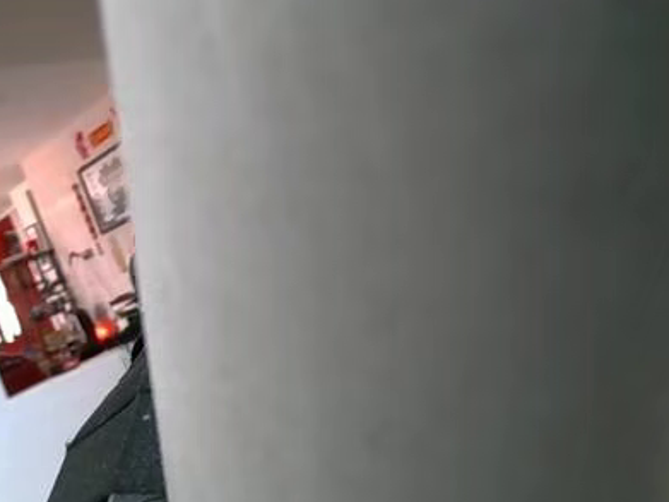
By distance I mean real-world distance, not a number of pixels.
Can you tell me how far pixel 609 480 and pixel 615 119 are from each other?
0.096 feet

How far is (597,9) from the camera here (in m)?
0.044

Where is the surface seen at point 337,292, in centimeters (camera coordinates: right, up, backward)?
(0.0, -0.3, -5.2)

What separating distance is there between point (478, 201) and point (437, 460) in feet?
0.070

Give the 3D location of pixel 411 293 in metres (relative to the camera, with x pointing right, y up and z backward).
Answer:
(0.006, -0.003, -0.051)

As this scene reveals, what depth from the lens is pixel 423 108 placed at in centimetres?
4.6

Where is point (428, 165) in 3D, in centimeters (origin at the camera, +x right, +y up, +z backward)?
(0.6, 0.6, -4.7)

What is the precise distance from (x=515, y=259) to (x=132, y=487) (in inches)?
1.73

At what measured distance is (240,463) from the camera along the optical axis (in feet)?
0.196

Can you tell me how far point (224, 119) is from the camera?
0.162 feet

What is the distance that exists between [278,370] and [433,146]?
2.2cm

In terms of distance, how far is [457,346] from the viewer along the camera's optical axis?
0.052 m

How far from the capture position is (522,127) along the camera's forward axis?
4.5 cm

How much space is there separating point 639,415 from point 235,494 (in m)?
0.034

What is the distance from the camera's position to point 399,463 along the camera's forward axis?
0.056 metres

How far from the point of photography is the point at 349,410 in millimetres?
55

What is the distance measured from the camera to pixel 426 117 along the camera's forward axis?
4.6 centimetres
